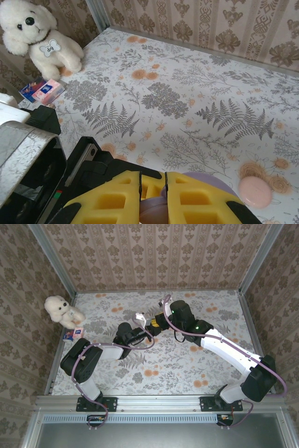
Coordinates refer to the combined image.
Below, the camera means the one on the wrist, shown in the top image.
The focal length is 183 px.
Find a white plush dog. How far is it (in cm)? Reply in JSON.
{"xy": [35, 35], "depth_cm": 47.9}
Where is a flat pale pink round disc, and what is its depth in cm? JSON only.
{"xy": [254, 191], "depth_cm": 29.1}
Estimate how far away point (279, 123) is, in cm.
36.8
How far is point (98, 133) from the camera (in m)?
0.43
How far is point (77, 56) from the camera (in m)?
0.58
